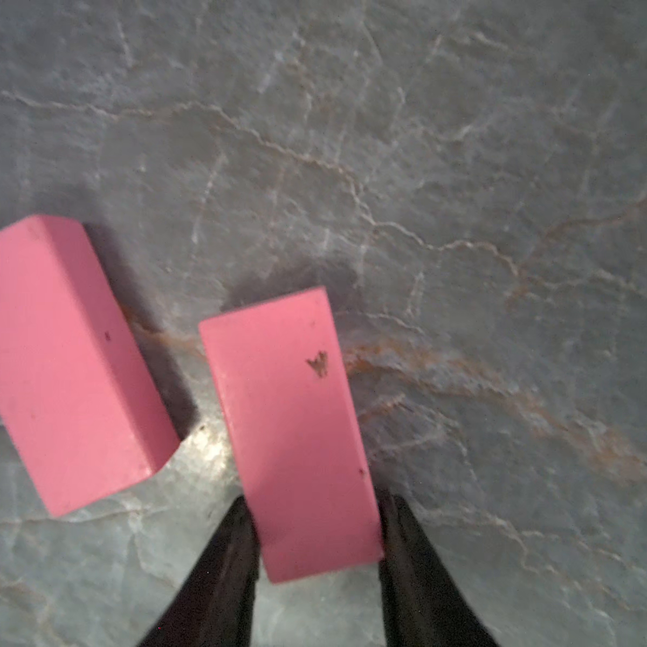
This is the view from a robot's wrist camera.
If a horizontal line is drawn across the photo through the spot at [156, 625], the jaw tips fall above it.
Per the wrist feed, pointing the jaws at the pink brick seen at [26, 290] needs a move up.
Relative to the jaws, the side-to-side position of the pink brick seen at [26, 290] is 62 millimetres to the left.
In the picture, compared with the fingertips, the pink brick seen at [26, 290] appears higher.
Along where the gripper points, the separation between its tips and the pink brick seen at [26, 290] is 9 millimetres.
